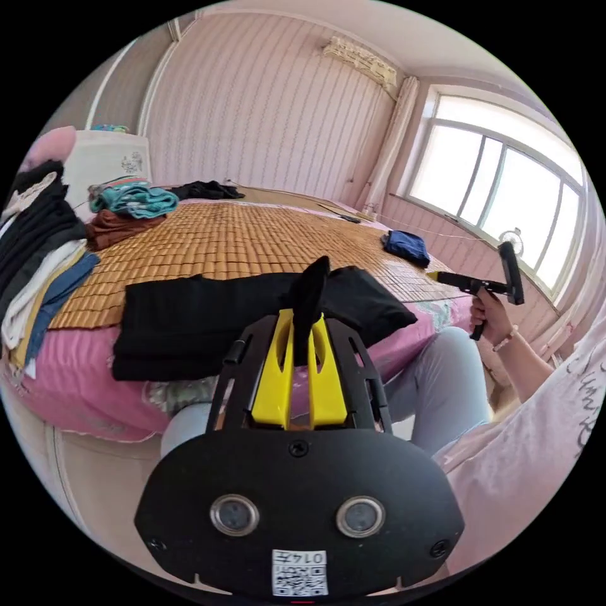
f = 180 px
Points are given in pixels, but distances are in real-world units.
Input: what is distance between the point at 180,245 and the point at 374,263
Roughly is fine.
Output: They're about 0.79 m apart.
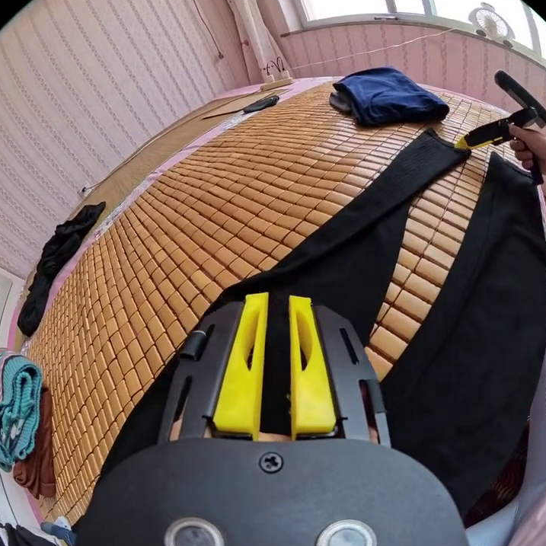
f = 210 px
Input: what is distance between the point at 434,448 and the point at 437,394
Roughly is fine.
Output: They're about 0.06 m apart.
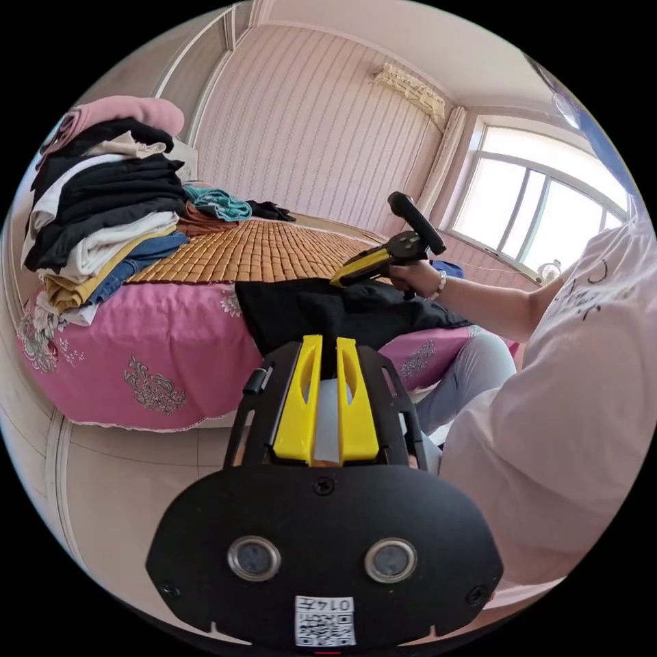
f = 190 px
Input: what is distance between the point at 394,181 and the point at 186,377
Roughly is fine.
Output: They're about 3.68 m apart.
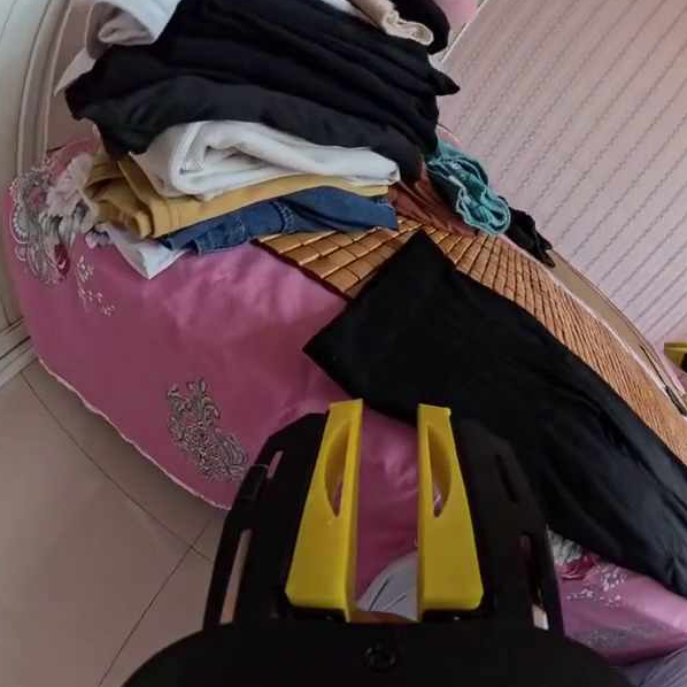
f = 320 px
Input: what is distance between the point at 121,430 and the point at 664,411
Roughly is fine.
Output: They're about 1.80 m apart.
